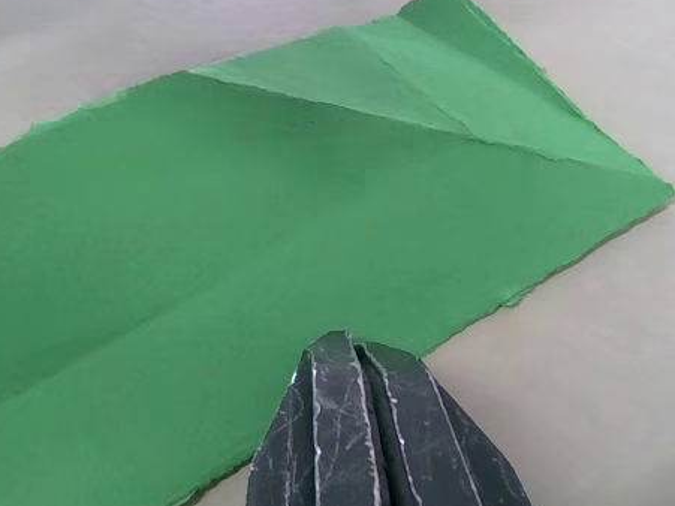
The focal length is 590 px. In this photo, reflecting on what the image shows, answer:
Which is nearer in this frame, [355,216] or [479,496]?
[479,496]

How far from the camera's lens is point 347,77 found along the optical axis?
140mm

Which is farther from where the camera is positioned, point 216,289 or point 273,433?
point 216,289

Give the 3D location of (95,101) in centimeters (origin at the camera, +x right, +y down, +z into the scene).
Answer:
(-5.7, -3.6, 13.8)

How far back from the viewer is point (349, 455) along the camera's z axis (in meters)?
0.064

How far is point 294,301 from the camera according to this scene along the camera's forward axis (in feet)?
0.374

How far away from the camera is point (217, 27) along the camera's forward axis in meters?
0.171

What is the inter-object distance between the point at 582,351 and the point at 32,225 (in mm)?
108

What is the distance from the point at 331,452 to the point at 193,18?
149 millimetres

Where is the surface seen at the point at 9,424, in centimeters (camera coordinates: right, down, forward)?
(-5.8, 3.0, 9.9)

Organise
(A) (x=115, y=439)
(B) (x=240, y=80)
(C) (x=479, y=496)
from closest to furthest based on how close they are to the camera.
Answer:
(C) (x=479, y=496) → (A) (x=115, y=439) → (B) (x=240, y=80)

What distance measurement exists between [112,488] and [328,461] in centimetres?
4.7

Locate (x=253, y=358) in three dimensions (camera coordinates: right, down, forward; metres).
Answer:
(-0.015, 0.019, 0.106)

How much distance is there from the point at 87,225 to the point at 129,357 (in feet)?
0.096

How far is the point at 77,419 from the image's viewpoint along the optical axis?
9.8cm

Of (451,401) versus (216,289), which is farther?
(216,289)

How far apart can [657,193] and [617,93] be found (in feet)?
0.112

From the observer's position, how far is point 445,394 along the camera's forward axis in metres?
0.075

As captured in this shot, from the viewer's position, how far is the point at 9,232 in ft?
0.363

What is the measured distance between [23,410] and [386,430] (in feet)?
0.231

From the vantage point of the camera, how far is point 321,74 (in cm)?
14.0

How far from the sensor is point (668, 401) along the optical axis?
0.334 ft

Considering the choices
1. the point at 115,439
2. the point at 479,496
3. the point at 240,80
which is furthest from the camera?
the point at 240,80
